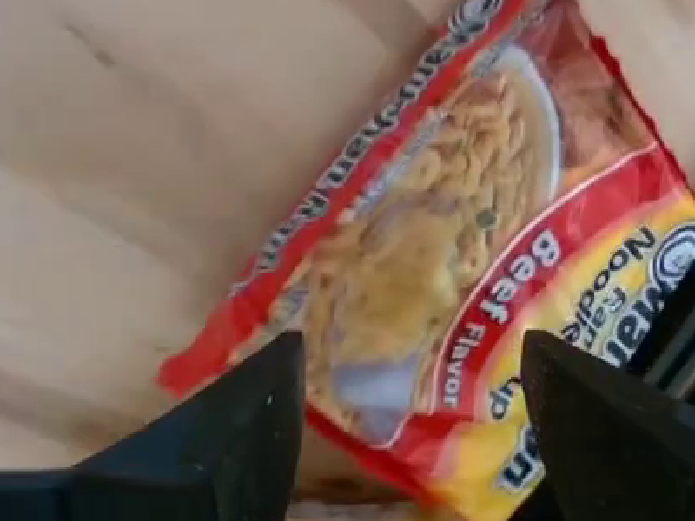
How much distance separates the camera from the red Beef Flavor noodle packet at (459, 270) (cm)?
Approximately 13.0 cm
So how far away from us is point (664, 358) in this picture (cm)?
Approximately 17.9 cm
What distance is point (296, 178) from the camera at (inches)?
Approximately 5.9 in
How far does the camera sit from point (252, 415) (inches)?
Approximately 2.8 in
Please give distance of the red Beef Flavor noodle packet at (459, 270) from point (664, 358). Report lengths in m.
Approximately 0.096 m
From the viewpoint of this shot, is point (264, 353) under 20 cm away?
Yes
